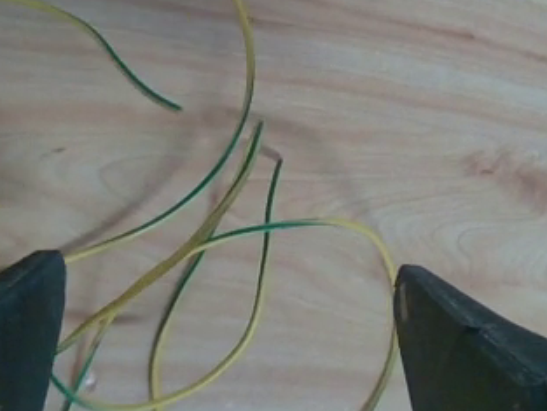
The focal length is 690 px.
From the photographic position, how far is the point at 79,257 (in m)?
0.167

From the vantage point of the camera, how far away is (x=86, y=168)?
0.163 m

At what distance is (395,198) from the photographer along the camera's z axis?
0.208 metres

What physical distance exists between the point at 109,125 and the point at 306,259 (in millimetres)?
70

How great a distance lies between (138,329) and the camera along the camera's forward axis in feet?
0.588

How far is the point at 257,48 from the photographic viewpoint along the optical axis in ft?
0.581

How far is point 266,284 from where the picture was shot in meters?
0.194

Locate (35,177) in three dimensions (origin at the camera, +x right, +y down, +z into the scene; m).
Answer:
(-0.056, -0.007, 0.158)

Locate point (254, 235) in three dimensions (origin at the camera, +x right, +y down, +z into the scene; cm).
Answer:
(-0.6, 0.8, 18.9)

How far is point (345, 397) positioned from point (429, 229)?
59 millimetres

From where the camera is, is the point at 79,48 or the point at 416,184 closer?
the point at 79,48

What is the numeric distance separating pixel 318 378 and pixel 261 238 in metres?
0.051

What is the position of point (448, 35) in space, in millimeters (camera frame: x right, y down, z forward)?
(52, -50, 204)

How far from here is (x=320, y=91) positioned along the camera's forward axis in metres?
0.189

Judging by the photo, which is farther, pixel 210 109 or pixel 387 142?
pixel 387 142

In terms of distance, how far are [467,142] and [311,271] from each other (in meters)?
0.065

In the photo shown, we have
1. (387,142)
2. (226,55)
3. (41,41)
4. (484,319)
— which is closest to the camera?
(484,319)

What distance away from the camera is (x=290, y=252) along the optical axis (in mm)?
196

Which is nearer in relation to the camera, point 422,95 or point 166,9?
point 166,9

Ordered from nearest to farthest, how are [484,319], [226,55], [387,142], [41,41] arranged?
1. [484,319]
2. [41,41]
3. [226,55]
4. [387,142]

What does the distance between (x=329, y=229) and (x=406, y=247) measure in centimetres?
2.9

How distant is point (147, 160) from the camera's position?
17.0 cm

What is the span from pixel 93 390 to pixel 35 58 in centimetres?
8.6
